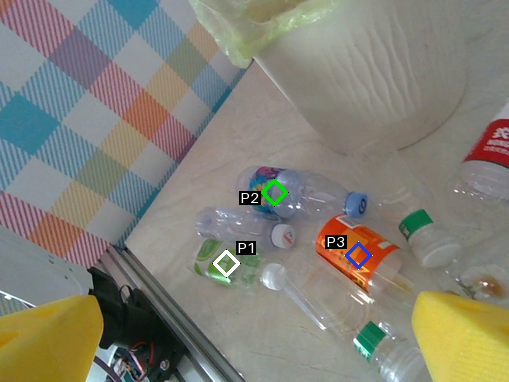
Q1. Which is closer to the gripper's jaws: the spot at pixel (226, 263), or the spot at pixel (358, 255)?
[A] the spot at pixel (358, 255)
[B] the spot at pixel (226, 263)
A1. [A]

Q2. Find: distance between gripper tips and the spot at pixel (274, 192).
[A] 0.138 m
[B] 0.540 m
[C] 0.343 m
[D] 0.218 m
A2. [C]

